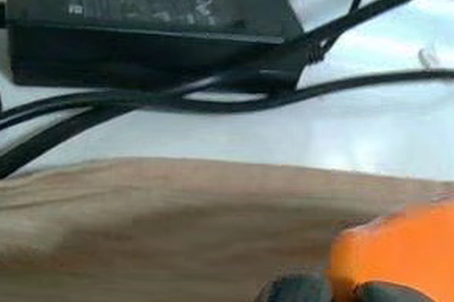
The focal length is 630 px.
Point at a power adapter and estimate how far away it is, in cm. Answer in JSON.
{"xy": [86, 25], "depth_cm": 25.9}
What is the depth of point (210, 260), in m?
0.224
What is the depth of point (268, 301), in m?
0.087
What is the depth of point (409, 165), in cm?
30.0
